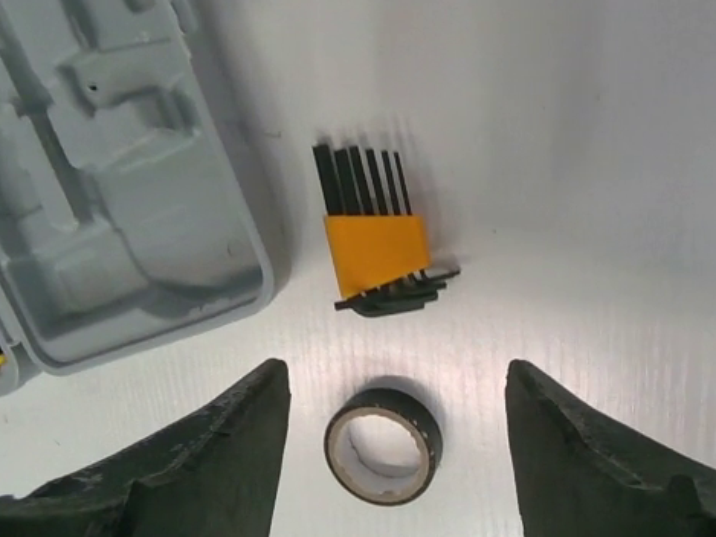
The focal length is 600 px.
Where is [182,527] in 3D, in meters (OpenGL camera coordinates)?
(-0.022, -0.033, -0.075)

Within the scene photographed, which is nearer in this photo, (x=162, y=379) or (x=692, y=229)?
(x=692, y=229)

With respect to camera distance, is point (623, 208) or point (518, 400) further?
point (623, 208)

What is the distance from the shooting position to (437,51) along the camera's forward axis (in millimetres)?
181

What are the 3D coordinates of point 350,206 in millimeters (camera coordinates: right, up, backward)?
(-2, 20, -196)

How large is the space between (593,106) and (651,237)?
1.65 inches

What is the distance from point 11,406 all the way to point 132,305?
0.11 metres

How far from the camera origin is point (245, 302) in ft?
0.67

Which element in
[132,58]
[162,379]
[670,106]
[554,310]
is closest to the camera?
[670,106]

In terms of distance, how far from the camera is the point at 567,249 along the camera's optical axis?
179mm

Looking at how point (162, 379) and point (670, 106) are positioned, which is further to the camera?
point (162, 379)

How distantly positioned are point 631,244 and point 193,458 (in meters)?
0.14

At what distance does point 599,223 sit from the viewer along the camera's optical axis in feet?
0.57

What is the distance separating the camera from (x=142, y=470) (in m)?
0.08

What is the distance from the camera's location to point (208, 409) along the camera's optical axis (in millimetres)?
108

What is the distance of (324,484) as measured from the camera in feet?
0.77

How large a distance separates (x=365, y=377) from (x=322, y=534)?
76mm

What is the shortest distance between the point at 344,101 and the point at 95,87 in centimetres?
8.7

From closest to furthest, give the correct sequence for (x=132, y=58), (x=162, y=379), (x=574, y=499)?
(x=574, y=499) < (x=132, y=58) < (x=162, y=379)

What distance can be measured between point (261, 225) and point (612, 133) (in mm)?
110

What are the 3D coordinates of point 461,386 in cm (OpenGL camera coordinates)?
(3.6, -4.1, -20.3)

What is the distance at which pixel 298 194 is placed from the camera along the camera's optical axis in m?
0.21

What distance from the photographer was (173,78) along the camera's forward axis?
20.5cm
